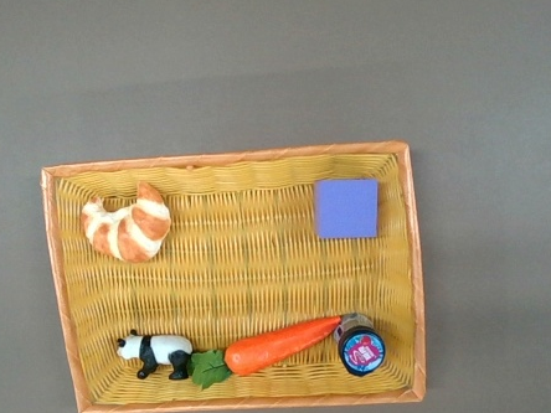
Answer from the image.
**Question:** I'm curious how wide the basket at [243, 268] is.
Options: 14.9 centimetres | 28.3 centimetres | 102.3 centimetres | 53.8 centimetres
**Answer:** 28.3 centimetres

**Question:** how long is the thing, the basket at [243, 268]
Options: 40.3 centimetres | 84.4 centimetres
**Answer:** 40.3 centimetres

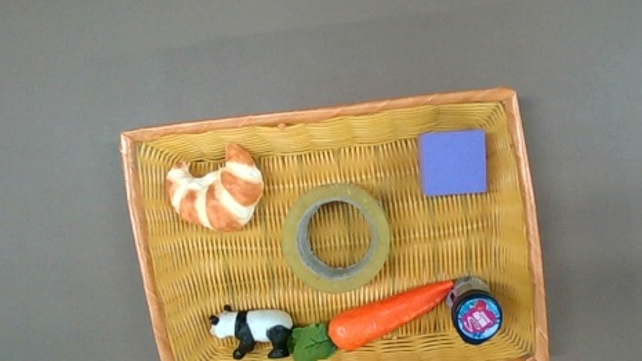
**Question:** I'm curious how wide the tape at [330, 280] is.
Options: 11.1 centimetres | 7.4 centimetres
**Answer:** 11.1 centimetres

